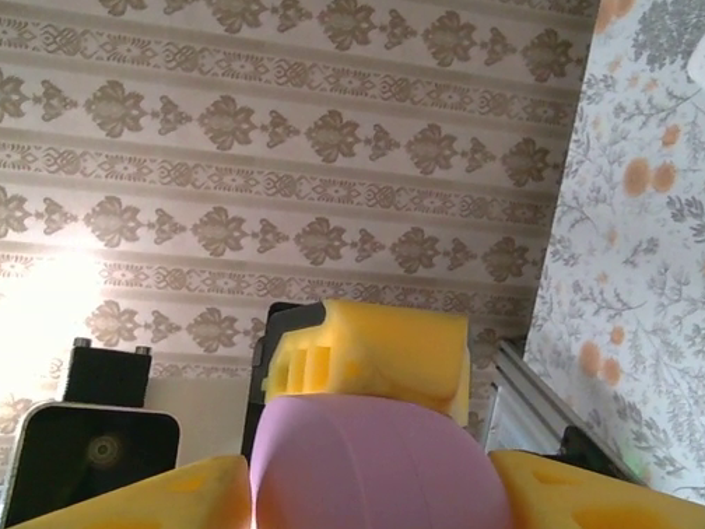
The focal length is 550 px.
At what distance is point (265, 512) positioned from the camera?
3.56 inches

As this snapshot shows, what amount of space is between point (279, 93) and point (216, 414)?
582 millimetres

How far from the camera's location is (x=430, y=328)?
118 mm

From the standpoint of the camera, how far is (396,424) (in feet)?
0.255

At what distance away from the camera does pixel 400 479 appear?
0.226 ft

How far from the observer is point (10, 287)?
2.330 feet

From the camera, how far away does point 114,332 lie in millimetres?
746

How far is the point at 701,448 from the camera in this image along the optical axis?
43.9 centimetres

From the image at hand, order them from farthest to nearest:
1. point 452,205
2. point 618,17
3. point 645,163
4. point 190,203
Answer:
1. point 452,205
2. point 190,203
3. point 618,17
4. point 645,163

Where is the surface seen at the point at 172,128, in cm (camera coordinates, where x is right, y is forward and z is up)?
(-22.5, 68.6, 17.1)

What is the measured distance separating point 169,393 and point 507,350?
27.13 inches

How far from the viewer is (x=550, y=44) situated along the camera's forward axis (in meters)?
0.721

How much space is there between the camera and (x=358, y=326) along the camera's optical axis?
117 mm

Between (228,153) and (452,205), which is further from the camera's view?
(452,205)

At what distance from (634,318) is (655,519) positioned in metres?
0.529

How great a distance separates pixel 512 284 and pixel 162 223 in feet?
1.644

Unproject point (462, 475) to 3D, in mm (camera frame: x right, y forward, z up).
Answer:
(15, 72, -28)

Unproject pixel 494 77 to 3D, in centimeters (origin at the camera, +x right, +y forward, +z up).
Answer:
(18.9, 72.3, 24.8)

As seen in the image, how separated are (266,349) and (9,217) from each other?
2.188 ft

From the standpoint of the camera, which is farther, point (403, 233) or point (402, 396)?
point (403, 233)

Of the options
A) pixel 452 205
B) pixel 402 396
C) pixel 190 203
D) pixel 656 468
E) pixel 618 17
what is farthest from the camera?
pixel 452 205

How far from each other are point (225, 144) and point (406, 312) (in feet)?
2.059
